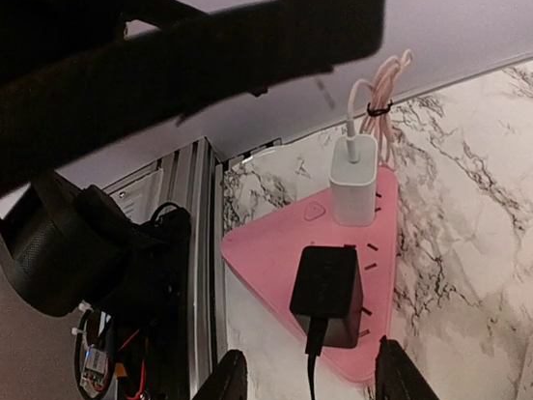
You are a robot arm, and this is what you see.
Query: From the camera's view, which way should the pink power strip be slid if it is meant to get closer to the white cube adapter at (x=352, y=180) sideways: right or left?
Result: right
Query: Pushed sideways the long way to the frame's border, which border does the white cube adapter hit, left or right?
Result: left
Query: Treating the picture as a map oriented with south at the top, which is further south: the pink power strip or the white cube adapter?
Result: the white cube adapter
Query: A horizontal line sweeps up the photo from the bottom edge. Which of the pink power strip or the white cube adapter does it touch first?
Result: the pink power strip
